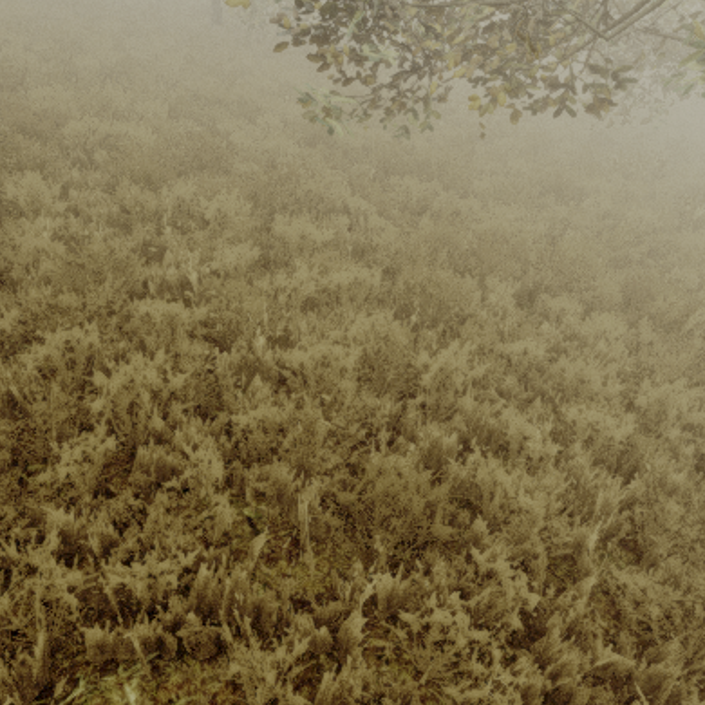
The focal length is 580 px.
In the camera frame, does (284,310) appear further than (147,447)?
Yes

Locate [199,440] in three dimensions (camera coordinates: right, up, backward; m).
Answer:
(-0.98, -0.56, -3.87)

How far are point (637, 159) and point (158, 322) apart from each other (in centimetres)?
1126

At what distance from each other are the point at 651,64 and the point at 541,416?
42.6ft

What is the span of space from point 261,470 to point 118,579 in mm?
1108

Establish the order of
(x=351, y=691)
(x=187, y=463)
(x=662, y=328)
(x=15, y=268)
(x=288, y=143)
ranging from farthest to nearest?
1. (x=288, y=143)
2. (x=662, y=328)
3. (x=15, y=268)
4. (x=187, y=463)
5. (x=351, y=691)

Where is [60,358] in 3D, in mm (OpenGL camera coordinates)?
(-2022, -27, -4165)

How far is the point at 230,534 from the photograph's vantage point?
3.62 m

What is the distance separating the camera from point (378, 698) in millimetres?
2787

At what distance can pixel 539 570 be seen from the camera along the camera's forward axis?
11.1 ft

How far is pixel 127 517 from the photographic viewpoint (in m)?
3.61

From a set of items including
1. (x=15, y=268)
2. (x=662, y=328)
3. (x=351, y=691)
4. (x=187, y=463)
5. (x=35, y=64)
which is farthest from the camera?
(x=35, y=64)

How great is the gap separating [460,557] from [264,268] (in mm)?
4021

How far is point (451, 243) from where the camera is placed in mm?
6686

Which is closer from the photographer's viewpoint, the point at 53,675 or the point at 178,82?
the point at 53,675

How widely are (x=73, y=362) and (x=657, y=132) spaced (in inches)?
677

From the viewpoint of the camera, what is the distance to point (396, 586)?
324 cm

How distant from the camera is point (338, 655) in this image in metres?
3.09

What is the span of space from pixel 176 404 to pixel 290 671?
2.01 m

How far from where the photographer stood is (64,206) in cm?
593

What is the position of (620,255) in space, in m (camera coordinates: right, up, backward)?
(3.68, 1.34, -7.65)

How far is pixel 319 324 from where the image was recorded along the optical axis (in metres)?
5.15

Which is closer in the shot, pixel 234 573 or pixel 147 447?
pixel 234 573
